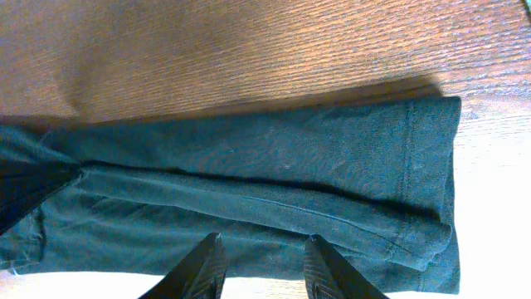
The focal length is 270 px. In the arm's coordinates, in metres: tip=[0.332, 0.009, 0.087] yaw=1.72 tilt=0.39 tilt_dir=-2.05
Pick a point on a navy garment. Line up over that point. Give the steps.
Navy garment: at (336, 173)
Where the gripper would land: (307, 175)
Error right in the picture ≈ 0.019 m
Error up in the picture ≈ 0.004 m
Picture right, in the arm's axes = (cos(yaw), sin(yaw)) = (cos(1.72), sin(1.72)) = (-0.149, 0.989)
Picture up, in the arm's axes = (-sin(yaw), cos(yaw)) = (-0.989, -0.149)
Move = error right × picture right + error up × picture up = 0.019 × (-0.149, 0.989) + 0.004 × (-0.989, -0.149) = (-0.007, 0.018) m
New position = tip + move = (0.332, 0.009) + (-0.007, 0.018) = (0.325, 0.027) m
Length of the move = √((-0.007)² + 0.018²) = 0.019 m
Lined up before the move (within 0.02 m)? 0.019 < 0.02, so yes
